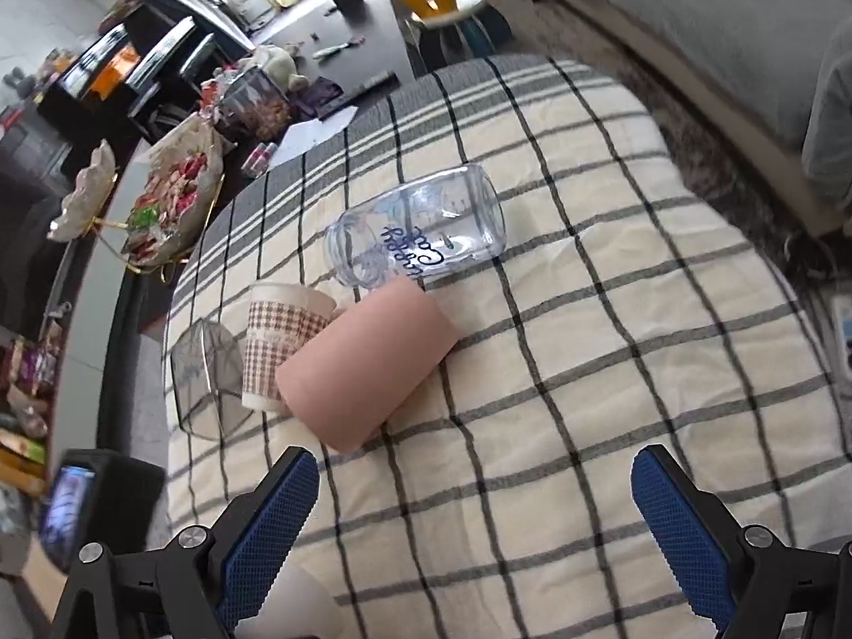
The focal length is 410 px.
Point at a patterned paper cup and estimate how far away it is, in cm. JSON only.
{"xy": [287, 315], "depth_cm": 27.2}
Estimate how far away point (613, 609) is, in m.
0.19
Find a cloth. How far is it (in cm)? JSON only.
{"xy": [485, 551], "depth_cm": 22.5}
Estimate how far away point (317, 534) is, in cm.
26.3
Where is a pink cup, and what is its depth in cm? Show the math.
Pixel: (347, 379)
Endpoints: (303, 423), (430, 296)
Size in pixels = sqrt((430 - 303)**2 + (423 - 296)**2) = 180 px
True size ~ 10.5 cm
Distance from the camera = focal length * true size / size in pixels = 410 * 10.5 / 180 = 23.9 cm
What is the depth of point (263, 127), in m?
0.65
